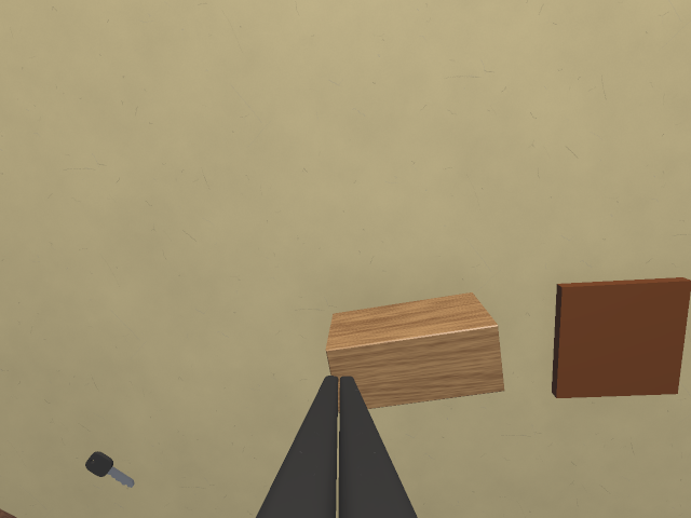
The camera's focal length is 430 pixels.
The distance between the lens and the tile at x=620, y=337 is 297 mm.
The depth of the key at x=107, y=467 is 348 mm.
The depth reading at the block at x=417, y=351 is 249 mm.
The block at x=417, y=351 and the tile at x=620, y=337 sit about 157 mm from each other.
